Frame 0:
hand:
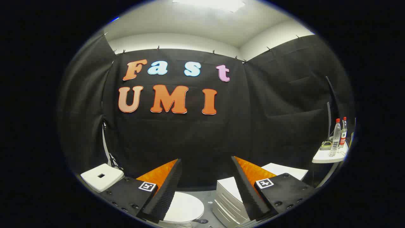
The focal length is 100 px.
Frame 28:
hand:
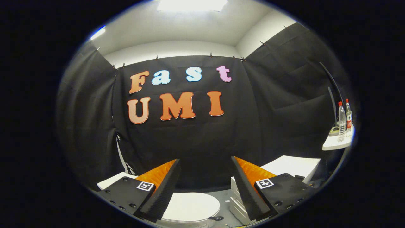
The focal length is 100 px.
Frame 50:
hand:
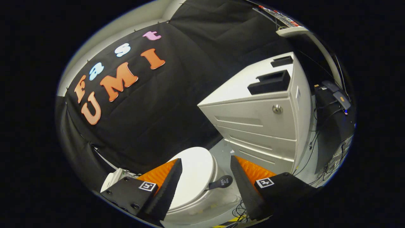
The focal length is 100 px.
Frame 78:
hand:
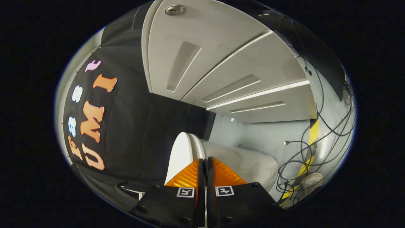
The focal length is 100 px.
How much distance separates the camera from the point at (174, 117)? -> 108 centimetres.
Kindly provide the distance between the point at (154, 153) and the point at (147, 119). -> 45 centimetres.
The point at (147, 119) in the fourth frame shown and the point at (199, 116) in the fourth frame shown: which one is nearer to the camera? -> The point at (147, 119) in the fourth frame shown.
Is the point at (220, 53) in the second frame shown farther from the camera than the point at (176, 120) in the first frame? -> Yes.
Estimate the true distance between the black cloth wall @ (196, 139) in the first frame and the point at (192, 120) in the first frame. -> 24 centimetres.
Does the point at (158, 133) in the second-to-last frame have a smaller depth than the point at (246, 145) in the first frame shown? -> Yes.
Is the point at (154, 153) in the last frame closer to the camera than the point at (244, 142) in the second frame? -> Yes.
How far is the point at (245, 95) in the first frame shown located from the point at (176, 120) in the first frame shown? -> 100 centimetres.
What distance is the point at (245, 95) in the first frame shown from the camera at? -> 137 centimetres.
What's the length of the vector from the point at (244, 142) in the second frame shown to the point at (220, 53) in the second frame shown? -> 200 centimetres.
